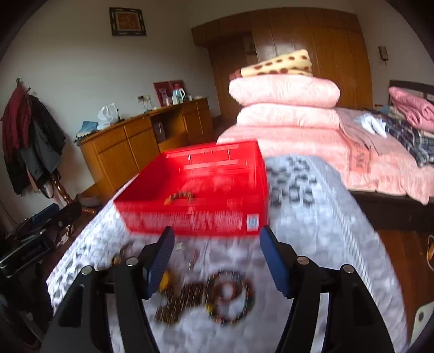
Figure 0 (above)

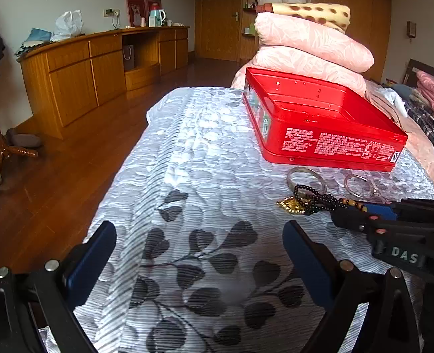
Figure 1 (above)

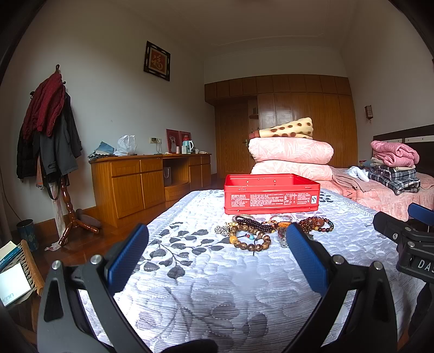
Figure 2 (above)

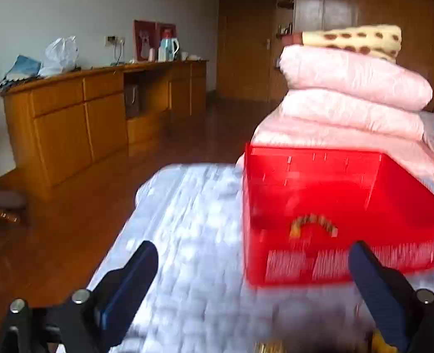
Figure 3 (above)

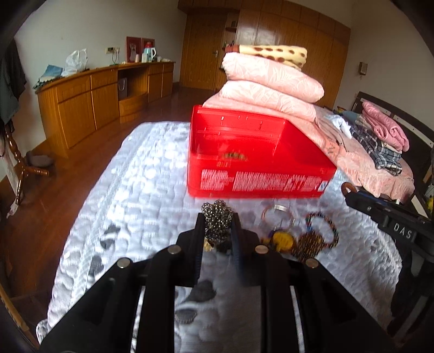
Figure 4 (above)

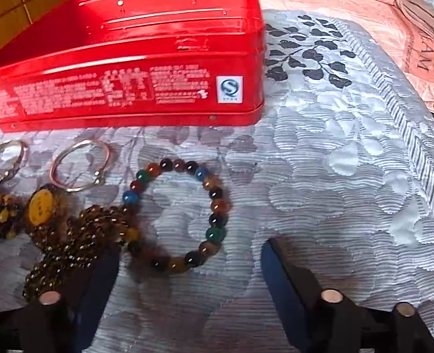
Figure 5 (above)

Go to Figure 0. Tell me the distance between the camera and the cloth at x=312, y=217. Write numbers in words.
Twenty-three centimetres.
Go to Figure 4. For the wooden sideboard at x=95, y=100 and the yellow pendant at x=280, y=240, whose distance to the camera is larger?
The wooden sideboard.
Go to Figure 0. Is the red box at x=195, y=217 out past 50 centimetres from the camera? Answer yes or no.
No.
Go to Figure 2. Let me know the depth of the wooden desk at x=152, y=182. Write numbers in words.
One hundred eighty-seven centimetres.
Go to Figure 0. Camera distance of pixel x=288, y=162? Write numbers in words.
Thirty-nine centimetres.
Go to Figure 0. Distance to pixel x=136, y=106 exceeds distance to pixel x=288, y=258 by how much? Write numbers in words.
One hundred ninety-four centimetres.
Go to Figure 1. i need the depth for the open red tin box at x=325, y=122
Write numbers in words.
Twenty centimetres.
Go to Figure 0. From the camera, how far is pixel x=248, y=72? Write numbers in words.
Eighty-three centimetres.
